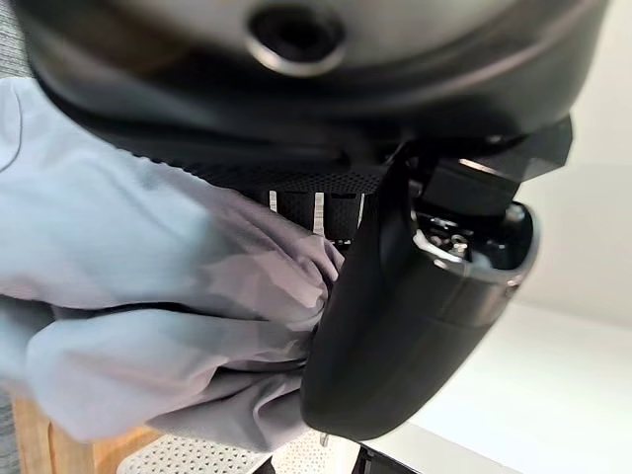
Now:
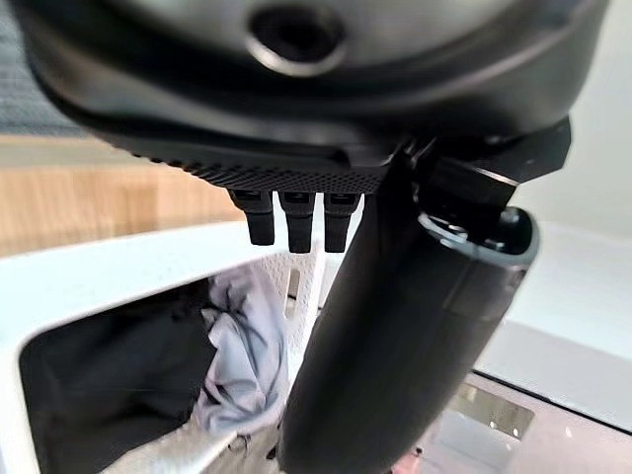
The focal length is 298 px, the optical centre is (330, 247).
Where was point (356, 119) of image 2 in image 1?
on the gripper
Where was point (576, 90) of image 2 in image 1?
on the gripper
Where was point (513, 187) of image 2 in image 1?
on the gripper
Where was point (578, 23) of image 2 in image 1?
on the gripper
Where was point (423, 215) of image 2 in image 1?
on the gripper
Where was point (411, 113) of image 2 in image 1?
on the gripper
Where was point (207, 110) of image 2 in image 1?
on the gripper
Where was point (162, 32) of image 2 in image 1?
on the gripper
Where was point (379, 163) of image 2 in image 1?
on the gripper
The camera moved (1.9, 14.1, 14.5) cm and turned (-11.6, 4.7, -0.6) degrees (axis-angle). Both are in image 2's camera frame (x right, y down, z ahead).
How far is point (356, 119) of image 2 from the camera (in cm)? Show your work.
In image 1: it moves with the camera, so can't triangulate
Depth by eye: about 5.1 cm
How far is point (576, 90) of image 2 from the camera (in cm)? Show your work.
In image 1: it moves with the camera, so can't triangulate
Depth by eye: about 5.2 cm
